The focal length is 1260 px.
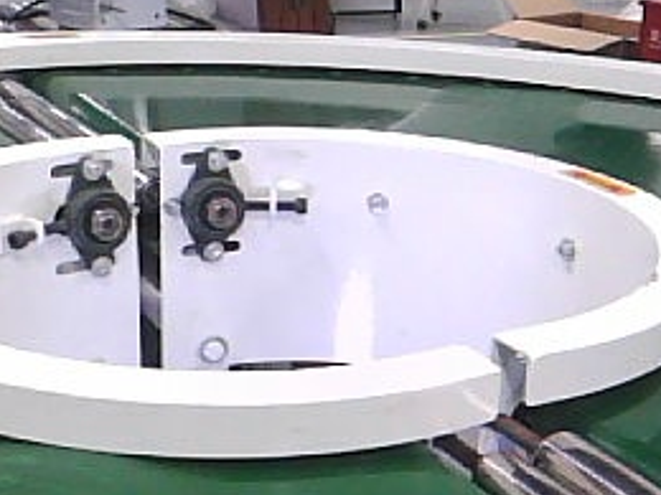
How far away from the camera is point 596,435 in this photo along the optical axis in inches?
27.78

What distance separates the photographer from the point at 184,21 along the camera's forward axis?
222.1 cm

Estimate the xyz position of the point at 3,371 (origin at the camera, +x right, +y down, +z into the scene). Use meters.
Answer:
(-0.171, 0.066, 0.657)

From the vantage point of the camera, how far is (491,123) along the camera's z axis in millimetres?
1452

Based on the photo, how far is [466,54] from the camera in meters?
1.692

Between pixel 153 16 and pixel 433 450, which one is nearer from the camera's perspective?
pixel 433 450

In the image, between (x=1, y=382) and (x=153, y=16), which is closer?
(x=1, y=382)

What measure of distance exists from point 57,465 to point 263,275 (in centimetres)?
56.3

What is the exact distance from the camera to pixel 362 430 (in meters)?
0.653

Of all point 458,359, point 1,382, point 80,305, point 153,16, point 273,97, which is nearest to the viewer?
point 1,382

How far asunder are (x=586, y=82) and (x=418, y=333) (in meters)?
0.594

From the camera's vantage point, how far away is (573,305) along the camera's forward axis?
1041 millimetres

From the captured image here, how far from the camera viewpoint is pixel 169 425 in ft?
2.087

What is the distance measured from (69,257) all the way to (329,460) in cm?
50.1

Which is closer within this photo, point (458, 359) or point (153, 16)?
point (458, 359)

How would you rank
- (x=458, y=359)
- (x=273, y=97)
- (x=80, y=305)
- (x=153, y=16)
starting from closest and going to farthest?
(x=458, y=359) < (x=80, y=305) < (x=273, y=97) < (x=153, y=16)

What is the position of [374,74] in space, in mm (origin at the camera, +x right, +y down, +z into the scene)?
(60, -228, 1688)

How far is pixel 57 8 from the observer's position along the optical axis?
2035 mm

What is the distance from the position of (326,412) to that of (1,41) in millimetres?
1077

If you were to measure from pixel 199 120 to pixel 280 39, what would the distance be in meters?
0.353

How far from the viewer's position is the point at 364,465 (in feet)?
2.143

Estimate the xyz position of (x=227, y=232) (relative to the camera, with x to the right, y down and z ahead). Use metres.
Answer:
(-0.094, -0.014, 1.160)

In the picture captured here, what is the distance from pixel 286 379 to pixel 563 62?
1.088 m
